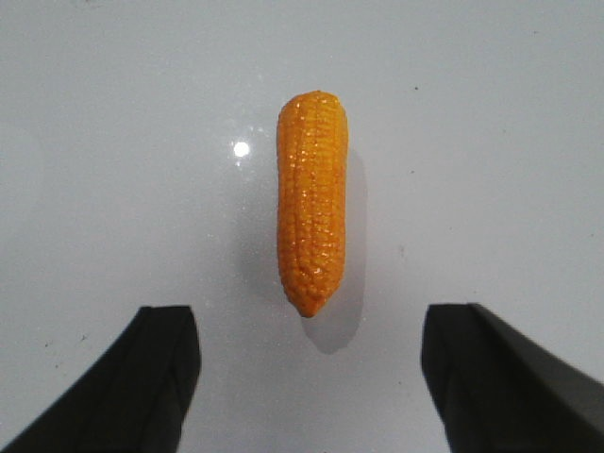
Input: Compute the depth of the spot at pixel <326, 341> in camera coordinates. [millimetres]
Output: 268
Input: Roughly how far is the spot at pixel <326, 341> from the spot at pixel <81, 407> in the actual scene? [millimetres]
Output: 202
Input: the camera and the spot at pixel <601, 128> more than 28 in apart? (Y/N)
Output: N
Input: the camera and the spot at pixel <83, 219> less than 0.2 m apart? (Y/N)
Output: N
